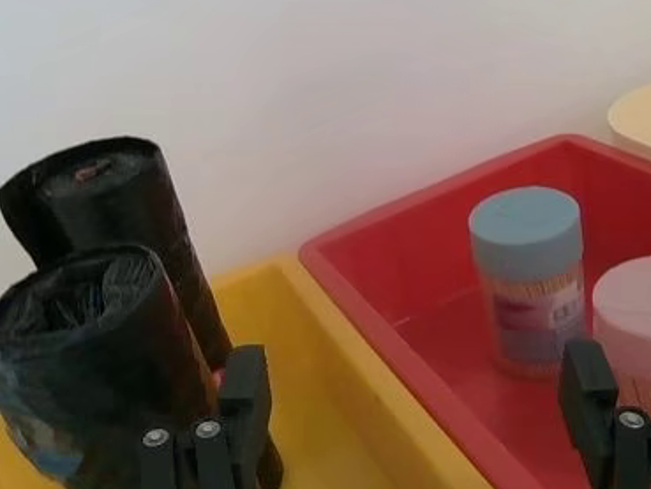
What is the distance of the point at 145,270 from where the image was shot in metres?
0.173

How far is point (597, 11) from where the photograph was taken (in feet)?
1.445

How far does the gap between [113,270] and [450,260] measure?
0.802ft

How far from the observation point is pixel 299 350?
363 millimetres

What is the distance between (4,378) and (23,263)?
215 millimetres

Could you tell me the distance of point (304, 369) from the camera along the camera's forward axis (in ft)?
1.195

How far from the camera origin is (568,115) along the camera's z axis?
0.463m

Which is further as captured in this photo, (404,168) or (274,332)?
(404,168)

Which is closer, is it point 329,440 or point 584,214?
point 329,440

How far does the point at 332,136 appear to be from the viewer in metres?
0.397

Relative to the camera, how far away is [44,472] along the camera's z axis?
0.550 feet

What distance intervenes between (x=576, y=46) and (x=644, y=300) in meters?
0.273

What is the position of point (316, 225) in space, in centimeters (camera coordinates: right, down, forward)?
(-0.4, -1.1, 41.0)

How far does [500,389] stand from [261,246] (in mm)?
156

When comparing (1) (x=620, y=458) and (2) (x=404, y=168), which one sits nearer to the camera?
(1) (x=620, y=458)

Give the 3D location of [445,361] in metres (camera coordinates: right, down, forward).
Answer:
(0.062, 0.060, 0.354)

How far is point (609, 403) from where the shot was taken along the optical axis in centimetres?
15.2
